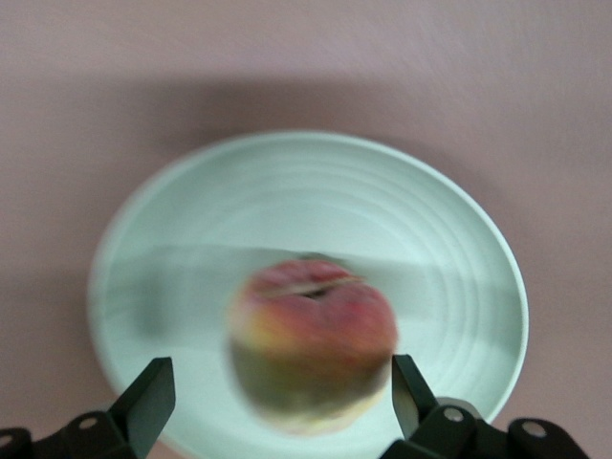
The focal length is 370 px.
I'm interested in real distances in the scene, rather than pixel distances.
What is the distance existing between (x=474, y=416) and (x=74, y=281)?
227mm

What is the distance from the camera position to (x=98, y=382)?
253 mm

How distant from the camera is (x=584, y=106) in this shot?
0.559 ft

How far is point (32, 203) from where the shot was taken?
20.8 cm

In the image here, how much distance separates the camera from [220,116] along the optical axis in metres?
0.184

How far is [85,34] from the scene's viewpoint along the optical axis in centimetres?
17.4

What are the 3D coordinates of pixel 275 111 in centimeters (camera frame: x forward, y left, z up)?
(18.1, 1.6, 5.9)

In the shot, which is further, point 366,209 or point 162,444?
point 162,444

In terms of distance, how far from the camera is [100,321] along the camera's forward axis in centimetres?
20.9

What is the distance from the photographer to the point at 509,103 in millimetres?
172

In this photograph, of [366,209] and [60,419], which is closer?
[366,209]

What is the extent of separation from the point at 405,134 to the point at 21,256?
0.233 metres

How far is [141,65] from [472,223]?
180 mm

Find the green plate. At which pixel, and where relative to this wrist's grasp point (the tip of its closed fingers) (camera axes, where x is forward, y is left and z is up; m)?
(402, 211), offset (0.024, -0.058, 0.069)

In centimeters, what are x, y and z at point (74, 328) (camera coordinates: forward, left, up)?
(23.8, 15.2, -6.3)

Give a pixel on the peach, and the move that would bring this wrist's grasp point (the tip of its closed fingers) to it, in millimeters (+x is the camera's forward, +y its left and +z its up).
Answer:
[315, 337], offset (-11, -14, 16)

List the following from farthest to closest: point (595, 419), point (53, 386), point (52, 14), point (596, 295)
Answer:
point (53, 386) > point (595, 419) > point (596, 295) > point (52, 14)

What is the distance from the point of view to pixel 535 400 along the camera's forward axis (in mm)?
233
